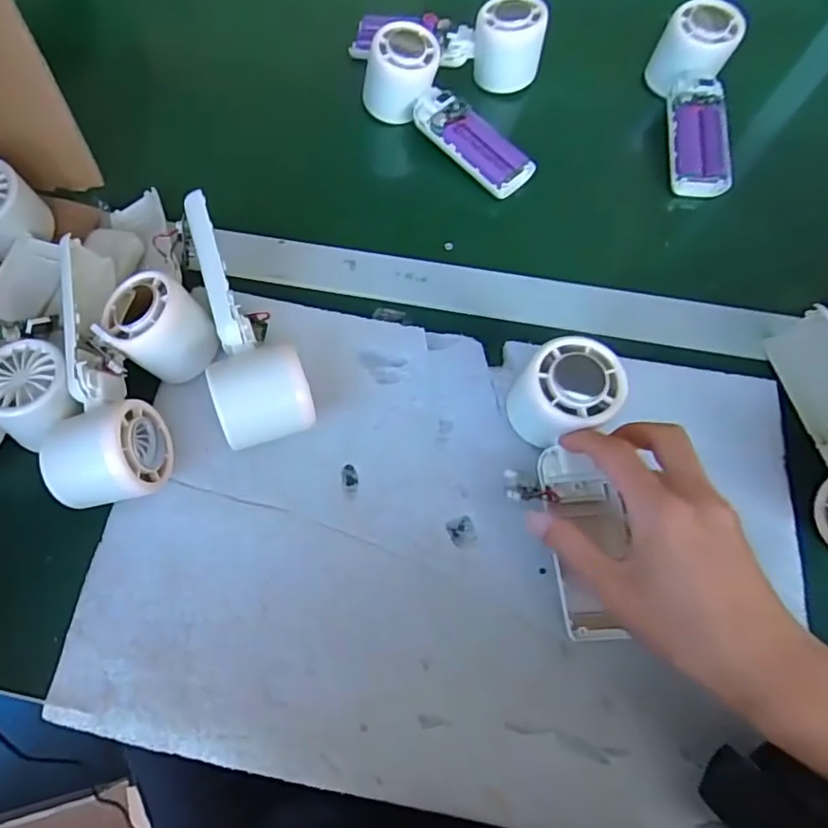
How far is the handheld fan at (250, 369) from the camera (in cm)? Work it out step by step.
Edges: (192, 191), (276, 439)
Actual size ≈ 16.8 cm
Apparent size = √((276 - 192)² + (439 - 191)²) = 262 px
Focal length ≈ 580 px
Distance = focal length × actual size / apparent size = 580 × 16.8 / 262 = 37.2 cm
